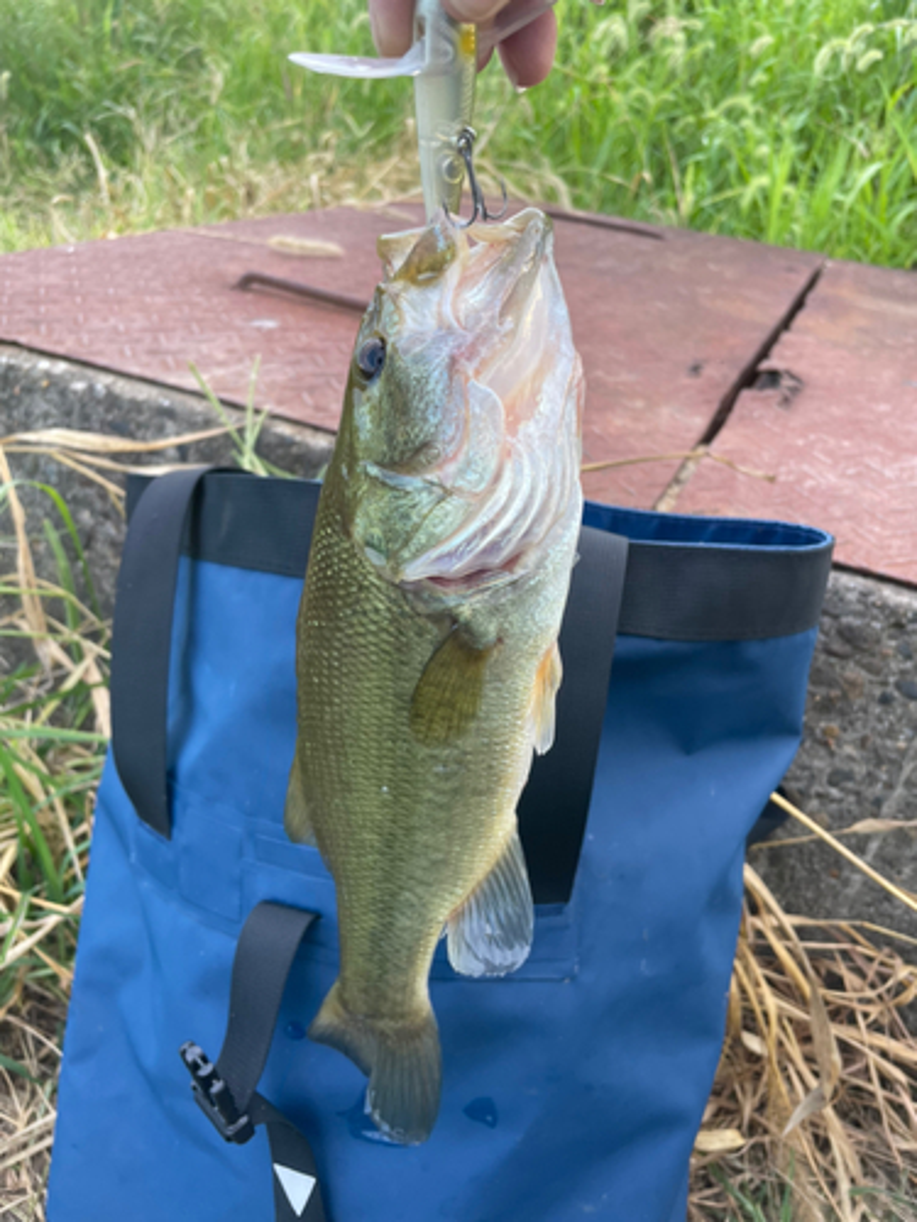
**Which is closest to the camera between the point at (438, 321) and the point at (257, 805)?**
The point at (438, 321).

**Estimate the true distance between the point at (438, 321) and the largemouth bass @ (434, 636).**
11.8 centimeters.

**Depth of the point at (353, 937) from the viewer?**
57.1 centimeters.

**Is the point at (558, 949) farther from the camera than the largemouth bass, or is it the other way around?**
The point at (558, 949).

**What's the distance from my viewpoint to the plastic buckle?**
59.5 centimeters.

